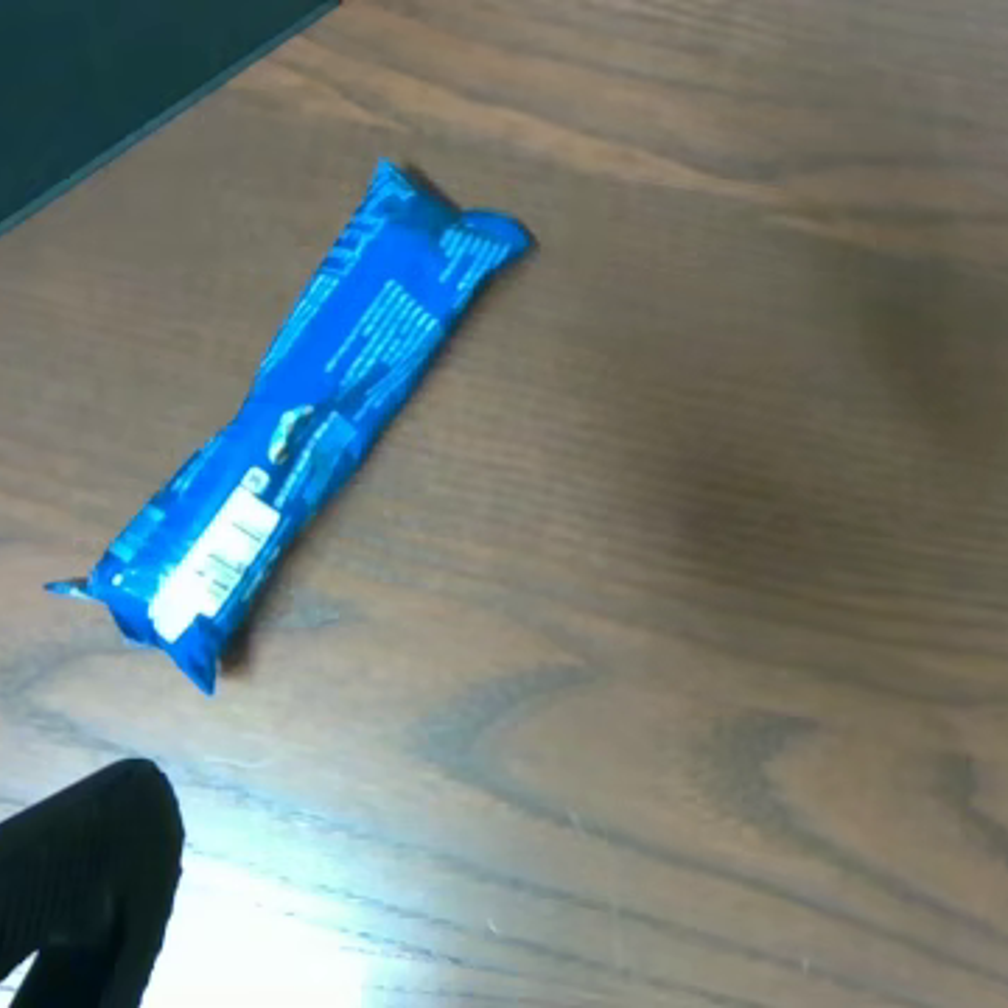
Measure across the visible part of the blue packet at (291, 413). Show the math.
True span ≈ 16.8 cm
Edge pixels: (129, 641), (442, 201)
Apparent span = √((442 − 129)² + (641 − 201)²) = 540 px
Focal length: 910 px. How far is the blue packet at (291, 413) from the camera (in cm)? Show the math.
Distance from the camera = focal length × true span ÷ apparent span = 910 × 16.8 ÷ 540 = 28.3 cm
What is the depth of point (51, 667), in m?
0.290
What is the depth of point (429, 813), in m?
0.291
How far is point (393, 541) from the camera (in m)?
0.309
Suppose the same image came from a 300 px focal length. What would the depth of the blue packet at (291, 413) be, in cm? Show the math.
Distance from the camera = focal length × true span ÷ apparent span = 300 × 16.8 ÷ 540 = 9.3 cm
